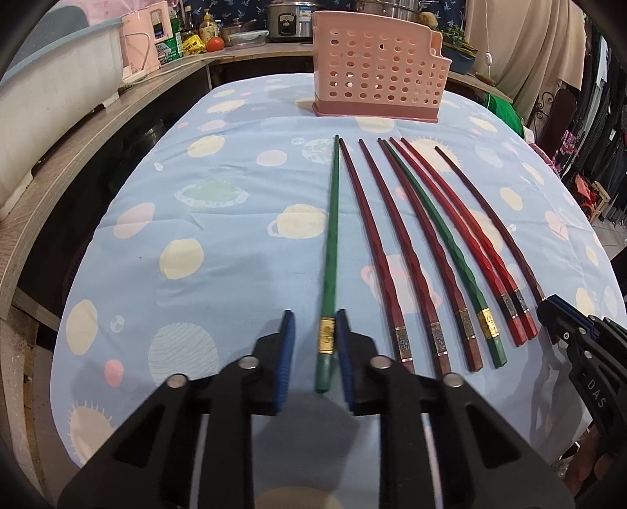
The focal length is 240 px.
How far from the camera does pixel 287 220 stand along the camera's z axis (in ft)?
0.56

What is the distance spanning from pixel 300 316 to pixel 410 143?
0.743 feet

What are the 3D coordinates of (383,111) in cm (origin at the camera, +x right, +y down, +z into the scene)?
(9.1, -18.9, 27.0)

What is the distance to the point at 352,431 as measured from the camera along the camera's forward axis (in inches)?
3.71

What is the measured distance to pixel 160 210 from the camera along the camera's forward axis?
0.586 feet

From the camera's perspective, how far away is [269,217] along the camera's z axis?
17.1 cm

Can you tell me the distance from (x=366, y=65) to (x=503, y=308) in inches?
11.25

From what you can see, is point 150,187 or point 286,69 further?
point 286,69

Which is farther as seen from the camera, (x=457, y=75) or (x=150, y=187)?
(x=457, y=75)

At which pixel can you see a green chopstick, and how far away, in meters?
(330, 234), 0.162 meters

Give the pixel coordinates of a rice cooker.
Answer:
(288, 20)

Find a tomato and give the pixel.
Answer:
(215, 44)

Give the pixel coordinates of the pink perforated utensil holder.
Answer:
(376, 67)

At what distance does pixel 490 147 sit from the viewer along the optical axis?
0.26 m

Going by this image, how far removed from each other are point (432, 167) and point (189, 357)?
25.7cm

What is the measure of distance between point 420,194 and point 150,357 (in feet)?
0.76

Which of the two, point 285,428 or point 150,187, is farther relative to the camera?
point 150,187

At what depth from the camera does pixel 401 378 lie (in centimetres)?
6.7

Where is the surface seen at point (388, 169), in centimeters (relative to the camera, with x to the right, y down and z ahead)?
(6.9, -7.8, 20.7)

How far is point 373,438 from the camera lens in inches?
3.59

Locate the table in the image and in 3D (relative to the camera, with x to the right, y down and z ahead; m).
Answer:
[234, 165], at (-0.076, -0.085, 0.211)

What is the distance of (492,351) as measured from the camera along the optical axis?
0.11 m
